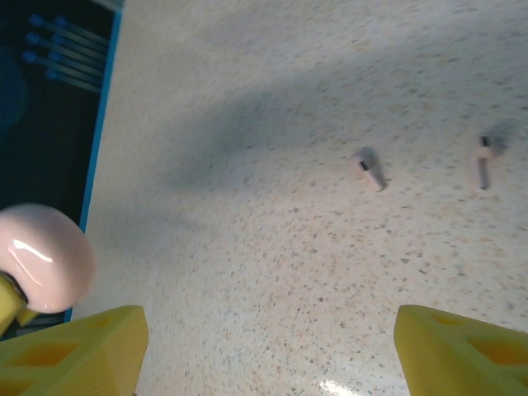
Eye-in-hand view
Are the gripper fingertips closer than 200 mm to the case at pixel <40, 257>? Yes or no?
Yes
